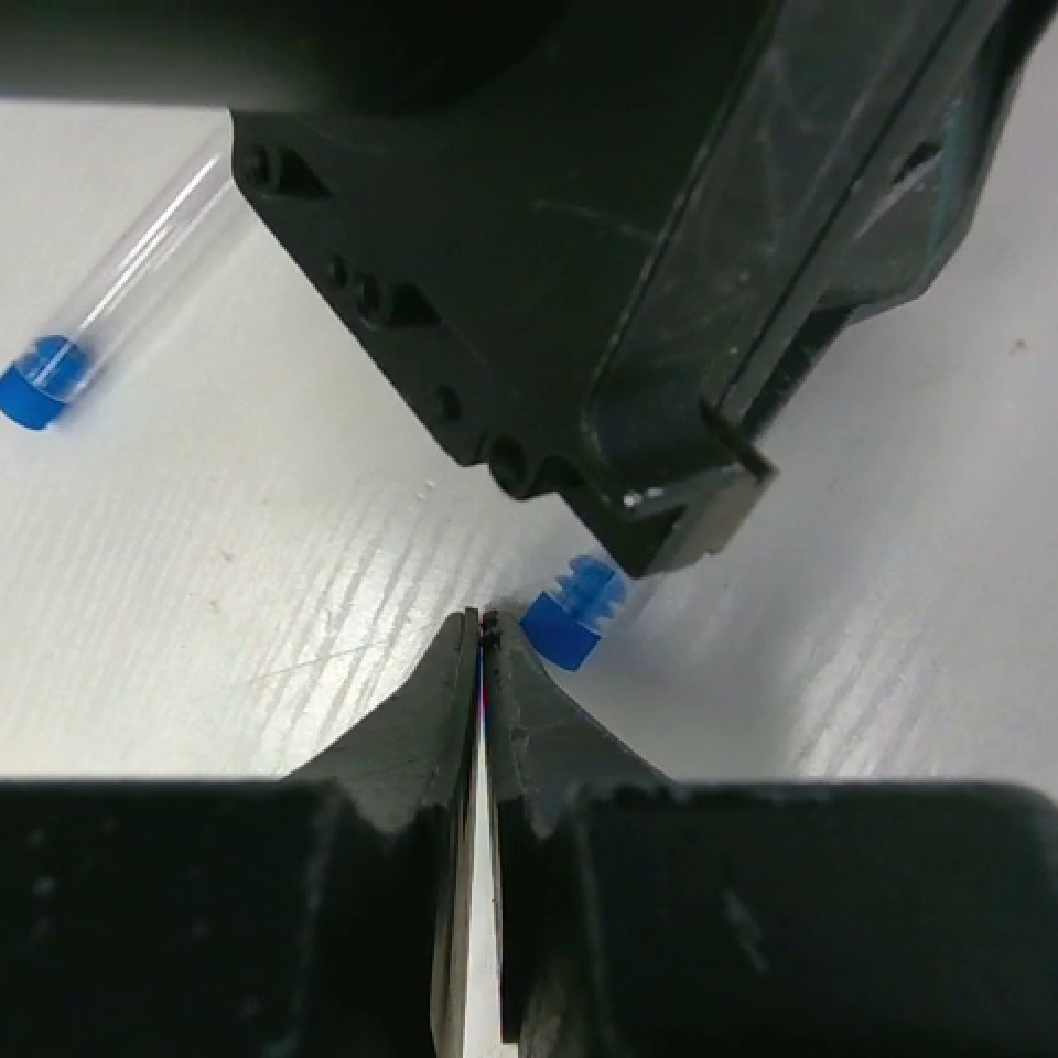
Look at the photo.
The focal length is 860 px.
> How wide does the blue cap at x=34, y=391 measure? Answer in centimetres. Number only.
1.2
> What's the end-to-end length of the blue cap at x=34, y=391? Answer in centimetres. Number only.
1.9
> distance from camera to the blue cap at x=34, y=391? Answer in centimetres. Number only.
16.8
